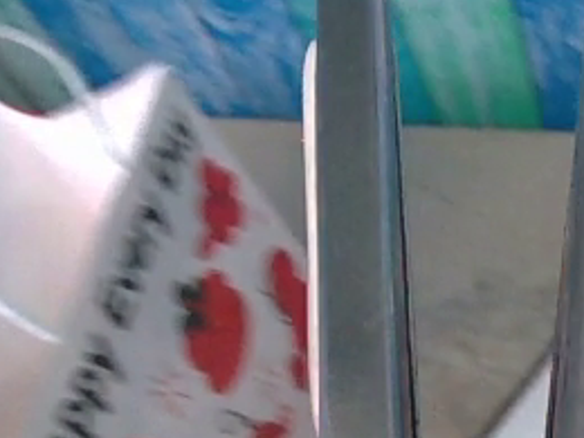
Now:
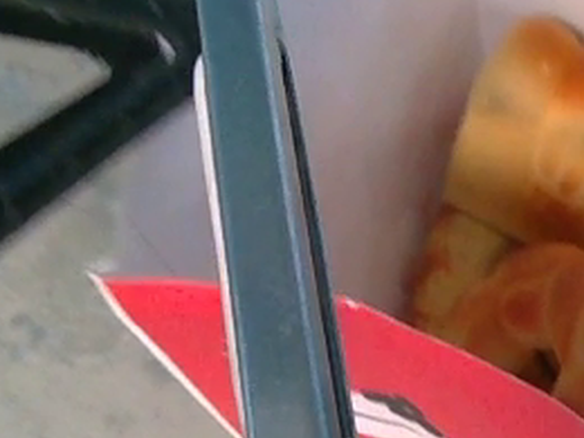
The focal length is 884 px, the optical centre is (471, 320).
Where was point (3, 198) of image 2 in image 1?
moved
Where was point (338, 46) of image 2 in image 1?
out of view
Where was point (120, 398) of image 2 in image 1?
out of view
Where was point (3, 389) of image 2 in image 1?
out of view
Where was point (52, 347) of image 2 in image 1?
out of view
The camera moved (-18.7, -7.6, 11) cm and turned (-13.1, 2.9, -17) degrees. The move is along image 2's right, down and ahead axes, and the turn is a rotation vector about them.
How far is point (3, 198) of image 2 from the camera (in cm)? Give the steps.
In image 1: it moved, so can't triangulate
Depth ≈ 16.2 cm
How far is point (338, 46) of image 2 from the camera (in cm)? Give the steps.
In image 1: out of view, so can't triangulate
Depth ≈ 27.6 cm
